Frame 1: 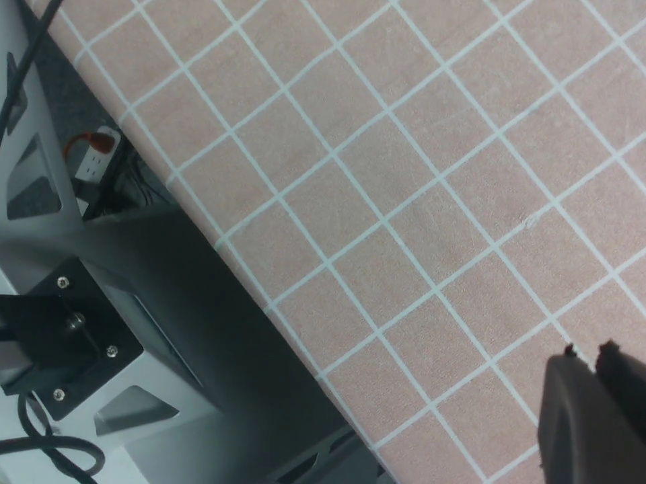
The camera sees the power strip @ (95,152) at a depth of 131.4 centimetres.
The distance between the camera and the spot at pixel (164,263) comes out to 70.8 centimetres.
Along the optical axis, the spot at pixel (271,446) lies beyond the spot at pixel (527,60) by 29.6 centimetres.
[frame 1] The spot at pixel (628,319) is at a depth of 31.8 centimetres.
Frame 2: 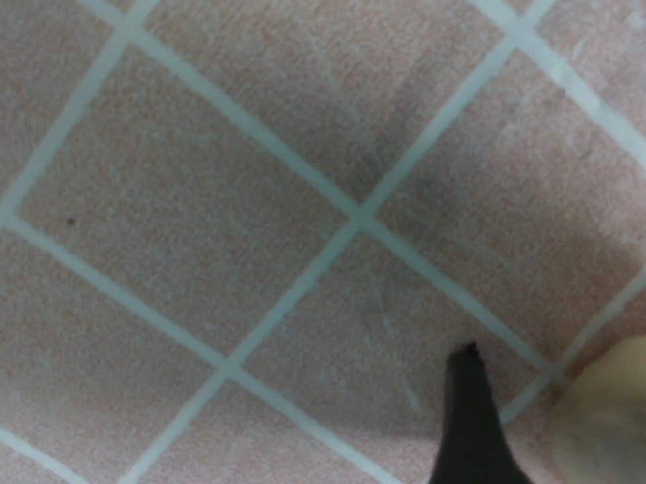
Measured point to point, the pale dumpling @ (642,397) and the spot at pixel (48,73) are 11.4 centimetres apart.
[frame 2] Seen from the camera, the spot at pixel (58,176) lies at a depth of 10.8 centimetres.
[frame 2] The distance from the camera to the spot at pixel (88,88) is 10.4 centimetres.
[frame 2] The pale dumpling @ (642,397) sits 10.3 centimetres from the camera.
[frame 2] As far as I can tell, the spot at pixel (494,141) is 10.6 centimetres from the camera.
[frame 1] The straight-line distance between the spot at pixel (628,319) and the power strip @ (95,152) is 120.6 centimetres.
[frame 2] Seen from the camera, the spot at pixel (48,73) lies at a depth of 10.3 centimetres.
